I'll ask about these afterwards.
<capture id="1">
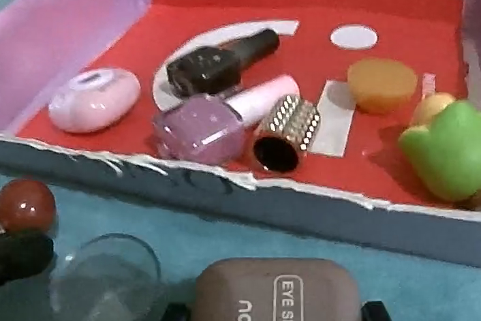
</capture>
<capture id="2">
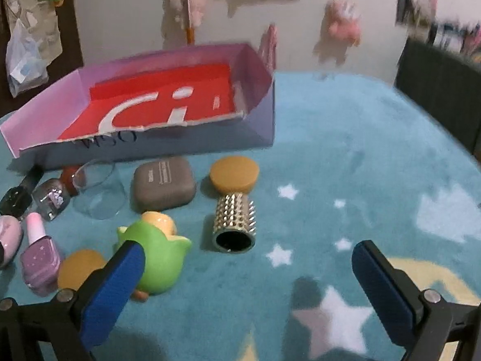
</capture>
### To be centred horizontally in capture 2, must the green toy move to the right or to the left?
right

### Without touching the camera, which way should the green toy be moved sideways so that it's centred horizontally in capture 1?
left

